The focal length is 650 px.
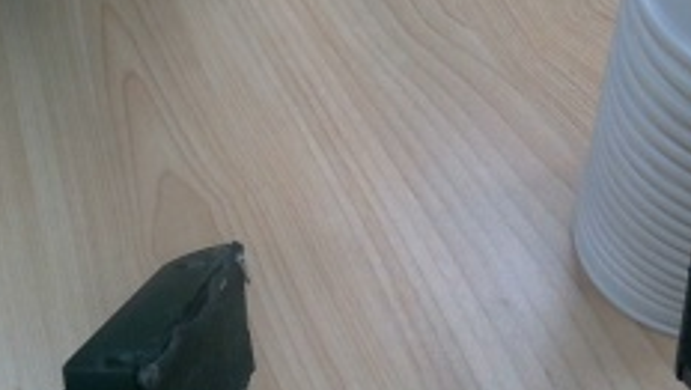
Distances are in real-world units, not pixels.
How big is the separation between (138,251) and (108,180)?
0.117 feet

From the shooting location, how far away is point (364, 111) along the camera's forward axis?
0.243 m

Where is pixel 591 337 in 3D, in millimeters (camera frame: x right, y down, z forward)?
(71, 41, 177)

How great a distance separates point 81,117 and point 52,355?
0.330 feet

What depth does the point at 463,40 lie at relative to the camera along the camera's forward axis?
0.839ft

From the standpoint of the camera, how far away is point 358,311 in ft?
0.643

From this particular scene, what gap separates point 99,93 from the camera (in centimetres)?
27.3

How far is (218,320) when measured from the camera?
8.9 cm

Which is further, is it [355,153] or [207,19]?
[207,19]

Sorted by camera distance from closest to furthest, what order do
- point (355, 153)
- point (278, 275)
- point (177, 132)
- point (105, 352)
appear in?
point (105, 352) → point (278, 275) → point (355, 153) → point (177, 132)

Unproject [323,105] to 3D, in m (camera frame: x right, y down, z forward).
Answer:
(-0.008, -0.033, 0.248)

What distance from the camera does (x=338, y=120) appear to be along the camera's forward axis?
0.795 feet

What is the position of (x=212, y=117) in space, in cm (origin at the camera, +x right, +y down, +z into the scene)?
(-4.9, -2.9, 25.4)

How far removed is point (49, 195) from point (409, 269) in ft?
0.448

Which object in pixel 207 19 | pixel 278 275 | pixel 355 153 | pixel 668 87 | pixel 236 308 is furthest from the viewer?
pixel 207 19

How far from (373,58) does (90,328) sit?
5.56 inches

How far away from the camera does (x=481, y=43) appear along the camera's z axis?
0.253 m

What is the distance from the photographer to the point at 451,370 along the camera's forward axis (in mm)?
180

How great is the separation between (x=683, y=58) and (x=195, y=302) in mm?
92

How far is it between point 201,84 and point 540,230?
0.476 feet

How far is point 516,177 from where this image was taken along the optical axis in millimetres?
214

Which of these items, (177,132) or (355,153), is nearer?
(355,153)

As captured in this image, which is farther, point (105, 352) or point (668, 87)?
point (668, 87)
